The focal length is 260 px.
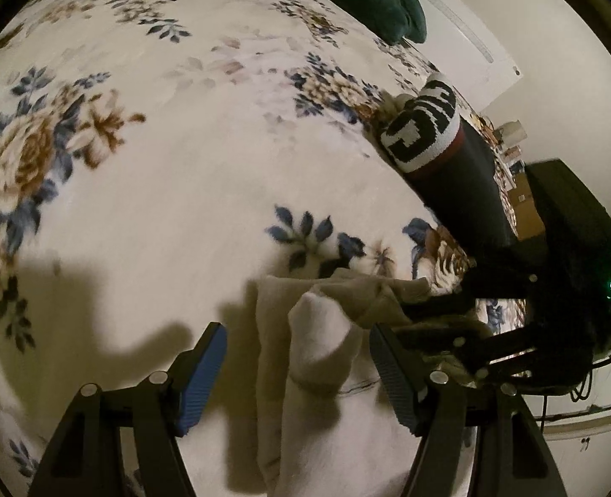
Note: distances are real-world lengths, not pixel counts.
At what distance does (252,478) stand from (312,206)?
0.225 m

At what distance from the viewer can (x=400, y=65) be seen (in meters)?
0.609

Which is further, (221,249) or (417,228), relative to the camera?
(417,228)

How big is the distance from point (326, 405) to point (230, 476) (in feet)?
0.314

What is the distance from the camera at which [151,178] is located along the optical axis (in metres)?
0.160

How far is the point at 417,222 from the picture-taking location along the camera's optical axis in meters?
0.296

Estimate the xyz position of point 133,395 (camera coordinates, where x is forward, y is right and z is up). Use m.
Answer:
(0.059, -0.054, -0.046)

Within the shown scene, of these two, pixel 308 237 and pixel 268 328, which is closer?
pixel 268 328

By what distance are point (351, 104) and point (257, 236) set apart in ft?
0.830

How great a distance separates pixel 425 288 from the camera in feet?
0.601

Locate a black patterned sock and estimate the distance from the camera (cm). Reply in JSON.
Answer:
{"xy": [430, 127], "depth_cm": 26.2}

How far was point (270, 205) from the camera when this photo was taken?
0.204 meters

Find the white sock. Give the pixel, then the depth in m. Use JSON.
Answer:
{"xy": [320, 376], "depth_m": 0.124}

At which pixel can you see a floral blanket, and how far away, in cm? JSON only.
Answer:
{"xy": [168, 207], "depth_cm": 16.2}

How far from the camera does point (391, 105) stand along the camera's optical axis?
40.8cm

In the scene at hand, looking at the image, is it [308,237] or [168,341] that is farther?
[308,237]

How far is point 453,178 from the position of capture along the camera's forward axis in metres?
0.287

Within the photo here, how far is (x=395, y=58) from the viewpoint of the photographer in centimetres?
62.0

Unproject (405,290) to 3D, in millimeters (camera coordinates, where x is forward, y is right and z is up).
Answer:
(184, 75, -31)

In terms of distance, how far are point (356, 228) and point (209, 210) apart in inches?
5.29
